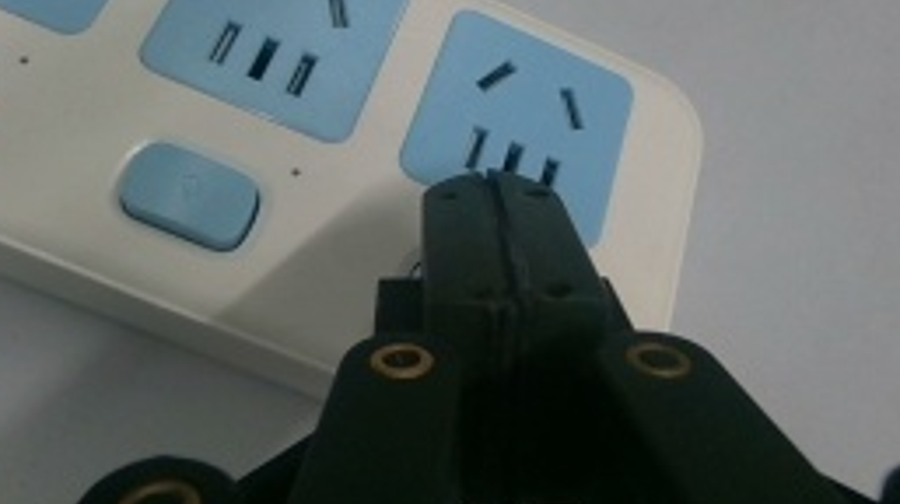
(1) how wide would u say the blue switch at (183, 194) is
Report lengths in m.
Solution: 0.012 meters
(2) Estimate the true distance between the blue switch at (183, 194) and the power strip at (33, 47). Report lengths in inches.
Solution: 1.2 inches
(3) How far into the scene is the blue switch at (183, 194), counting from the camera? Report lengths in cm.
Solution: 10.7 centimeters
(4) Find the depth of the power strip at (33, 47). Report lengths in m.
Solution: 0.110 meters
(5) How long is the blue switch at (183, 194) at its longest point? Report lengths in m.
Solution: 0.019 meters
